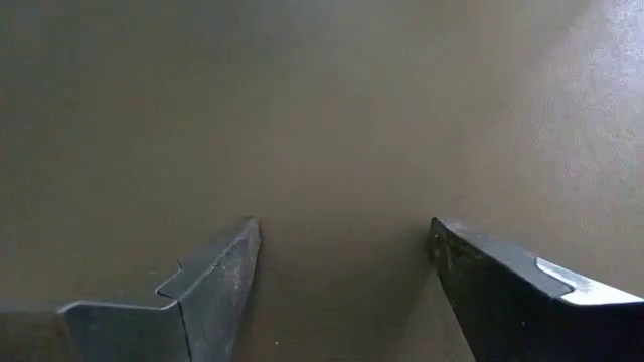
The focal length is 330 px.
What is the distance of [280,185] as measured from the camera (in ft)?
0.364

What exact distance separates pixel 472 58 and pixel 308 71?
0.208ft

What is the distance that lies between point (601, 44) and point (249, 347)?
0.170 m

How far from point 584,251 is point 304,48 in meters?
0.120

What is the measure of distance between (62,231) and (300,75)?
96mm

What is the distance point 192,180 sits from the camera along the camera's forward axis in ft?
0.364

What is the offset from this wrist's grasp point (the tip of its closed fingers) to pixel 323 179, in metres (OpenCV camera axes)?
(-0.010, -0.019, 0.002)

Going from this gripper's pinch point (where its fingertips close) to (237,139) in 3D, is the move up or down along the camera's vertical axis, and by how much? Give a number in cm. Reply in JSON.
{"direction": "up", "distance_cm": 3.4}

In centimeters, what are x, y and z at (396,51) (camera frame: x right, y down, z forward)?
(2.9, -5.0, 12.6)

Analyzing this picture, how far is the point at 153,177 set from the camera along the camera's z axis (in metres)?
0.111

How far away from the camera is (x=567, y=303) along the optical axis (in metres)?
0.056

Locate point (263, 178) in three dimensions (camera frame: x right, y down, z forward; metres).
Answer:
(-0.020, -0.001, 0.111)

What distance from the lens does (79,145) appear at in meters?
0.114

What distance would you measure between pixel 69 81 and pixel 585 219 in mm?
190

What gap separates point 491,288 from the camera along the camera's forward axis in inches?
2.96

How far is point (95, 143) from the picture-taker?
0.115m

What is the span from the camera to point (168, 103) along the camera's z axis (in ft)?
0.390

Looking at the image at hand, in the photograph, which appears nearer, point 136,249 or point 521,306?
point 521,306

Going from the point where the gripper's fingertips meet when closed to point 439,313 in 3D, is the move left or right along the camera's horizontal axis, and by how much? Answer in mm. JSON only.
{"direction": "right", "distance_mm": 26}

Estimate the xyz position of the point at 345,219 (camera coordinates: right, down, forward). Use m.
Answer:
(0.008, 0.012, 0.108)

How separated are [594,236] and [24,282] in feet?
0.601

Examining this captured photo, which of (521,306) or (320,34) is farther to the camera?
(320,34)

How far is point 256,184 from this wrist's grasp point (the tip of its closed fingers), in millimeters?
37

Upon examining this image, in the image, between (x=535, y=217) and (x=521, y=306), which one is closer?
(x=521, y=306)

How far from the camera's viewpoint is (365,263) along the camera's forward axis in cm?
10.4
